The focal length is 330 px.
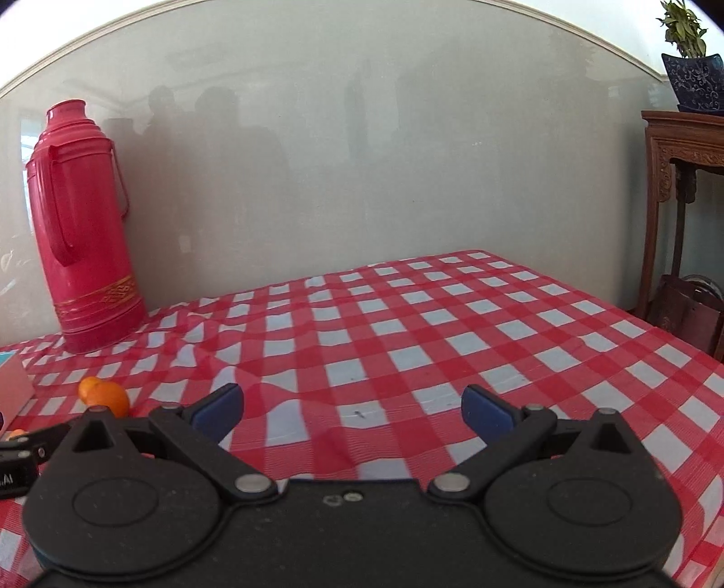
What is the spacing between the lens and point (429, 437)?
0.194m

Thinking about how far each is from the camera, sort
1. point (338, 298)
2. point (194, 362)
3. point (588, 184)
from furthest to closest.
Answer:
point (588, 184)
point (338, 298)
point (194, 362)

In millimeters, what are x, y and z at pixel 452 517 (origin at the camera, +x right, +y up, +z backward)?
(17, -36, -48)

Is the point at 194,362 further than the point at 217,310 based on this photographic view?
No

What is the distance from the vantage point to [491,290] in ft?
1.316

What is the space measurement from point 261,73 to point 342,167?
0.215 metres

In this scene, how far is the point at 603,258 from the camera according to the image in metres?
0.703

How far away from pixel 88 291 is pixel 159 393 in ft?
0.730

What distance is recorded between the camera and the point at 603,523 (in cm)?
3.6

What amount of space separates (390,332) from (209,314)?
25.3 cm

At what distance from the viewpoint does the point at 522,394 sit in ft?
0.703

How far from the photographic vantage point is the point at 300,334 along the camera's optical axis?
0.349 meters

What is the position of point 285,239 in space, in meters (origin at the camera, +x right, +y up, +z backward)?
(-0.111, 0.110, -0.534)

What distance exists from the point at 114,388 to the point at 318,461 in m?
0.184

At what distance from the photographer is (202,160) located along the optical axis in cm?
46.3

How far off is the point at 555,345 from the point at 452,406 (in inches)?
4.89

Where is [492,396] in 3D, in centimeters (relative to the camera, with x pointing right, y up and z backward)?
(4.9, -3.2, -11.0)

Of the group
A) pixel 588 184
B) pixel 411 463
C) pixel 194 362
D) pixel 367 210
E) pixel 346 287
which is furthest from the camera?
pixel 588 184

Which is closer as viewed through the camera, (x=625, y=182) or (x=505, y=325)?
(x=505, y=325)

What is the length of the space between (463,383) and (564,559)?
0.705 feet

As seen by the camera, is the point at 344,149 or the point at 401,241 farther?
the point at 401,241

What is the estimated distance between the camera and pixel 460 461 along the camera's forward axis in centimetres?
17.1

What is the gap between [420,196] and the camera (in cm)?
55.7
